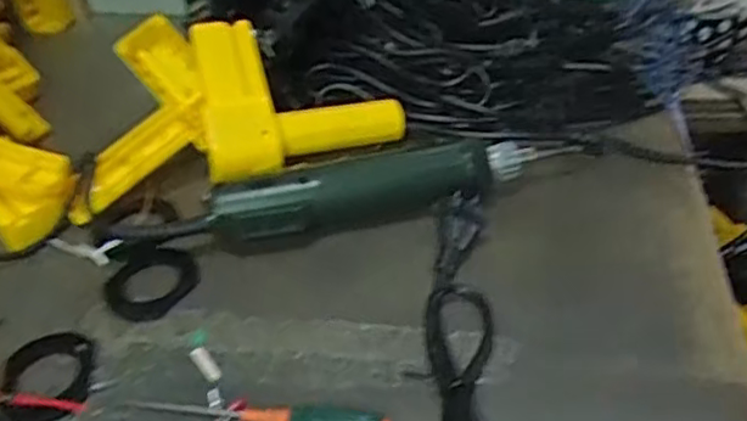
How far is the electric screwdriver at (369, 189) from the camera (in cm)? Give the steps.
Edge pixels: (104, 238), (577, 146)
Real size across the view ≈ 32.3 cm
Size in pixels = √((577 − 104)² + (238 − 146)²) = 482 px
Focal length ≈ 710 px
Distance from the camera = focal length × real size ÷ size in pixels = 710 × 32.3 ÷ 482 = 47.6 cm
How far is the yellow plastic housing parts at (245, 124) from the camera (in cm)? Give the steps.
Edge pixels: (70, 209), (405, 118)
Real size across the view ≈ 24.7 cm
Size in pixels = √((405 − 70)² + (209 − 118)²) = 347 px
Distance from the camera = focal length × real size ÷ size in pixels = 710 × 24.7 ÷ 347 = 50.5 cm
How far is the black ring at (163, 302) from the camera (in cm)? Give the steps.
Edge pixels: (104, 284), (198, 283)
Real size across the view ≈ 5.9 cm
Size in pixels = √((198 − 104)² + (284 − 283)²) = 94 px
Distance from the camera = focal length × real size ÷ size in pixels = 710 × 5.9 ÷ 94 = 44.6 cm
